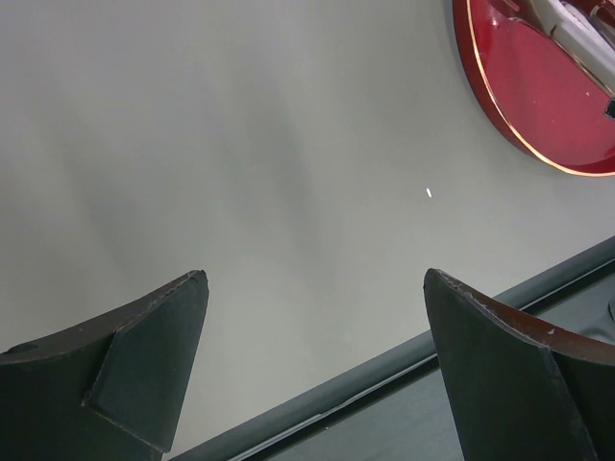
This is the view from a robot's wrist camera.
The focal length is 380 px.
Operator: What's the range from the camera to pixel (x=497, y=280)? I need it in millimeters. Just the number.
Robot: 352
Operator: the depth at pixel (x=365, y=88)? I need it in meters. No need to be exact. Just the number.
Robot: 0.28
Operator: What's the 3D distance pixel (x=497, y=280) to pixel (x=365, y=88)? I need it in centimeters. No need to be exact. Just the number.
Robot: 22
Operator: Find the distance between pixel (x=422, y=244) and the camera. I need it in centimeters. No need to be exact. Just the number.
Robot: 32
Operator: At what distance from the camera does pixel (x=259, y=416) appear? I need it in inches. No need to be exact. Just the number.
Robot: 12
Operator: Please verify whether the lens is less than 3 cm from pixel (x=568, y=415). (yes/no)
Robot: no
